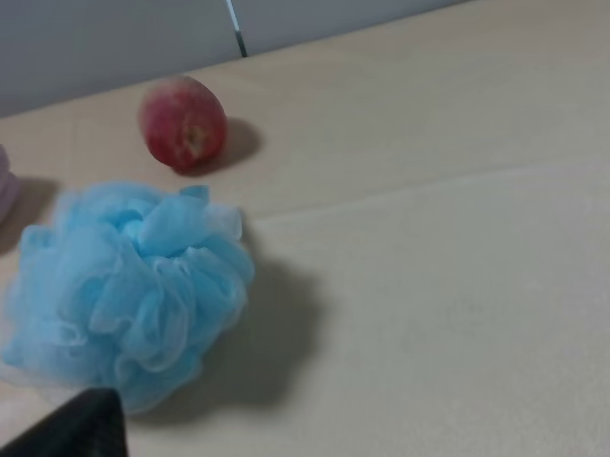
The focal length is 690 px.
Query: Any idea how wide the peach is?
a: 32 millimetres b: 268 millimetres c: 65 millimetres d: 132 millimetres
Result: c
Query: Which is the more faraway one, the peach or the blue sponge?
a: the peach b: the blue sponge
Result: a
